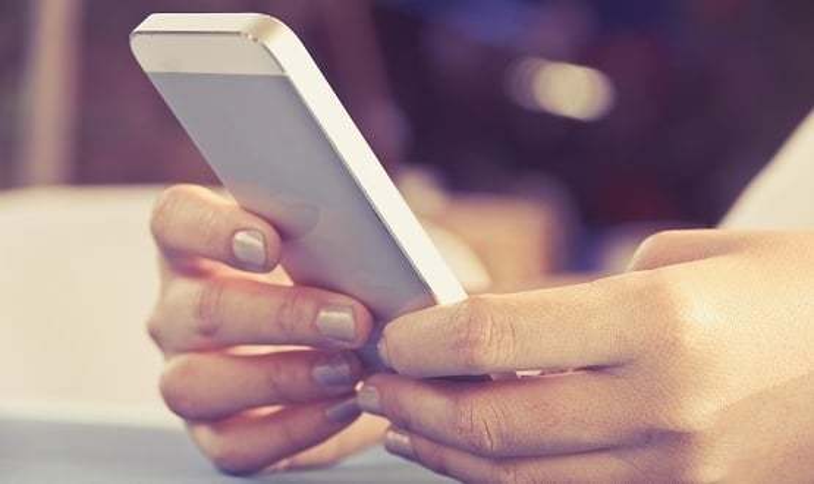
Question: Can you tell how far the white smartphone @ (292, 157) is from the camera?
Answer: 20.3 inches.

